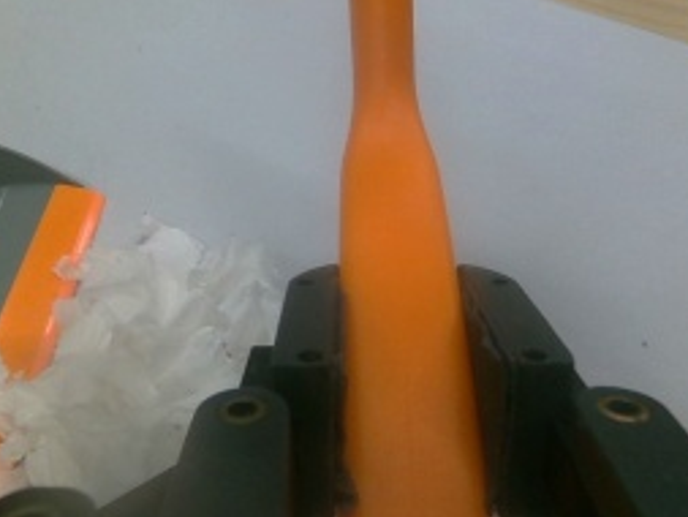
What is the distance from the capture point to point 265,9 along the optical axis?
0.310 m

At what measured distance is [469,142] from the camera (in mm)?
237

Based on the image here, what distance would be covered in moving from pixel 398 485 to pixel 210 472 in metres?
0.030

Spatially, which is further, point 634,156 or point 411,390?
point 634,156

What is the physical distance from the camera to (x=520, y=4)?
313mm

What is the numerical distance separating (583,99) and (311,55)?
0.124 metres

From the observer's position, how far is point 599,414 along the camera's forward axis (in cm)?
6.8

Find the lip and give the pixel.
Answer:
(17, 349)

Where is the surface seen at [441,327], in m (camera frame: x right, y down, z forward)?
(0.016, 0.011, 0.096)

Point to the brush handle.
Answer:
(398, 292)

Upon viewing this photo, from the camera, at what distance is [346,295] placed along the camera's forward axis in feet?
0.362

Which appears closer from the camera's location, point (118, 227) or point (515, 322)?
point (515, 322)

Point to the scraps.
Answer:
(140, 349)

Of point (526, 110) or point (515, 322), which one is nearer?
point (515, 322)

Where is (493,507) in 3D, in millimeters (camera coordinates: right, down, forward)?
(21, 35, 80)

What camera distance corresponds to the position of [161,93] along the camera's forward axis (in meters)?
0.262

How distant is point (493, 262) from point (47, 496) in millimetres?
160

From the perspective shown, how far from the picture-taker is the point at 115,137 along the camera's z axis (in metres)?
0.242

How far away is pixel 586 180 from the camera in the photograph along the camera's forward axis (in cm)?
22.2
